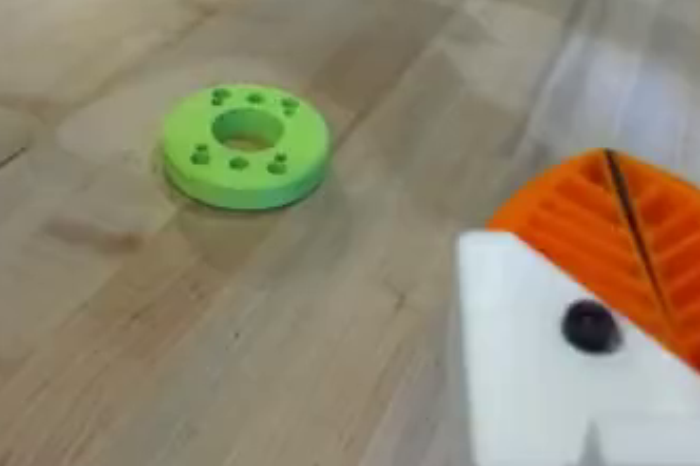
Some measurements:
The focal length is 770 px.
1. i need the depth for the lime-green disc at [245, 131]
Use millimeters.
425 millimeters
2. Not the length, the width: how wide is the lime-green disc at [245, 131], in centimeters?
8.3 centimeters
